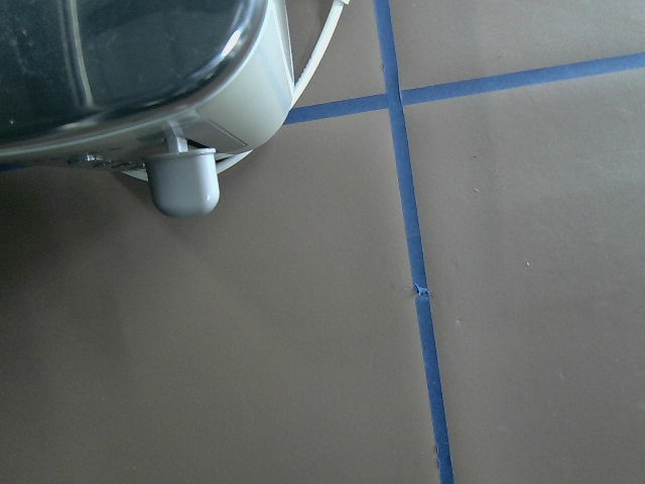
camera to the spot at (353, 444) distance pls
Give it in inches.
13.6 inches

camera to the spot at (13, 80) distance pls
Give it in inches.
5.4 inches

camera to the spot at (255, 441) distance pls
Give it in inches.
13.6 inches

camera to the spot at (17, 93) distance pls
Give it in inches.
5.4 inches

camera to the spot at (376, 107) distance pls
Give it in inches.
12.6 inches

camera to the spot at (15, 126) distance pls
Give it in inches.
5.5 inches

